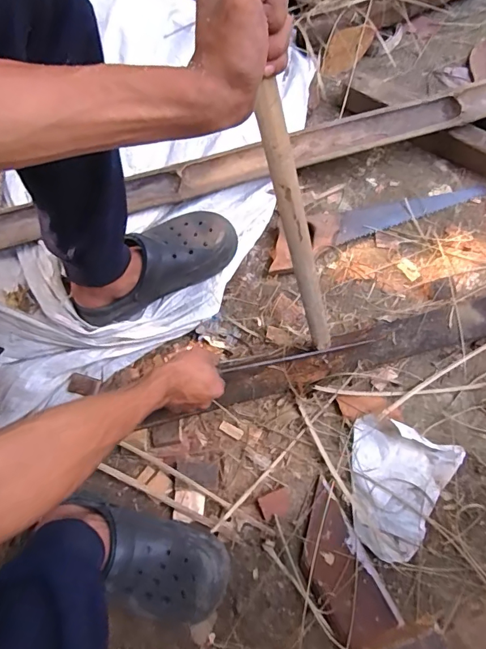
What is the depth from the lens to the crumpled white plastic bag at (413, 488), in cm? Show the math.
Opposite edges: (396, 420), (396, 564)
Real size across the view ≈ 20.8 cm
Size in the image = 564 - 420 = 144 px
Focal length ≈ 430 px
Distance from the camera = focal length · real size / size in the image = 430 · 20.8 / 144 = 62.1 cm
